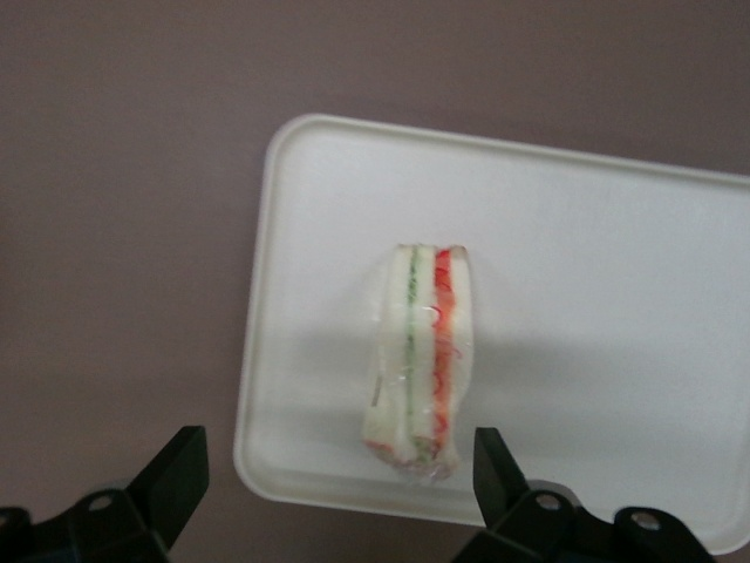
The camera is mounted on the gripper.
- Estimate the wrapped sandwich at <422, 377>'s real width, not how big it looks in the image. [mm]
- 53 mm.
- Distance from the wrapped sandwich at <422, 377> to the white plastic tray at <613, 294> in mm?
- 163 mm.
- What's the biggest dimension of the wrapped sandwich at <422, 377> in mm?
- 136 mm.
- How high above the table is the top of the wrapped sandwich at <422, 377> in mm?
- 95 mm.
